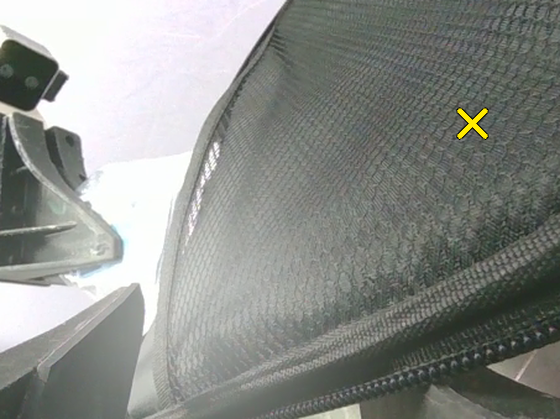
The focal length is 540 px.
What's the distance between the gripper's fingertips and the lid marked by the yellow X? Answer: Around 0.08 m.
